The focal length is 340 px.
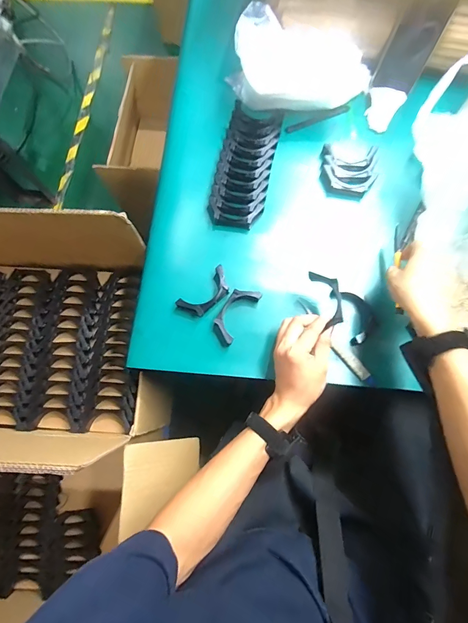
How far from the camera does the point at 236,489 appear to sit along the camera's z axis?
1.360 ft

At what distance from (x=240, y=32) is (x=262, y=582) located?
0.769 metres

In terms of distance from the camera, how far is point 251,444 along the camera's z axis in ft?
1.407

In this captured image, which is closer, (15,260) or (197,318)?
(197,318)

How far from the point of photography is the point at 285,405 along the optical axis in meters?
0.446

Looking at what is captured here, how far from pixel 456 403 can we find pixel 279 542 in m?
0.315

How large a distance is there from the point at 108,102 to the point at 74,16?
0.450 metres

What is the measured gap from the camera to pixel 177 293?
1.726 feet

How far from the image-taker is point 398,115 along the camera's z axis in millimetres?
606

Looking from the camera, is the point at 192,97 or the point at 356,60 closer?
the point at 356,60

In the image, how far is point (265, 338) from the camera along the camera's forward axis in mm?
519

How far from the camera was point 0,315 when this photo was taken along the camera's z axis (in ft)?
2.050

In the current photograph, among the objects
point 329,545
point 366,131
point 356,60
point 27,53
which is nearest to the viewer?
point 329,545

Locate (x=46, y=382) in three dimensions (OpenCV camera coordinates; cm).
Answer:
(-33.6, 12.7, 60.2)

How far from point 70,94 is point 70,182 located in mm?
518

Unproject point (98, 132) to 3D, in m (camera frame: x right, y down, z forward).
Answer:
(-0.619, -0.821, 1.538)

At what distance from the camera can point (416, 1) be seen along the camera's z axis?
641 millimetres

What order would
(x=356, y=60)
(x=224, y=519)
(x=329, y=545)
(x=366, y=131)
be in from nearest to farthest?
(x=224, y=519) < (x=329, y=545) < (x=356, y=60) < (x=366, y=131)

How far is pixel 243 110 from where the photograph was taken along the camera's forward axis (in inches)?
24.42

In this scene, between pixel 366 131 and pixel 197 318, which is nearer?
pixel 197 318

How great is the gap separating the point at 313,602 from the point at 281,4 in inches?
35.38

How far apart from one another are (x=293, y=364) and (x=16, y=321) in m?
0.535

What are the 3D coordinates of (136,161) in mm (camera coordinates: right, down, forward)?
(-352, -541, 1211)
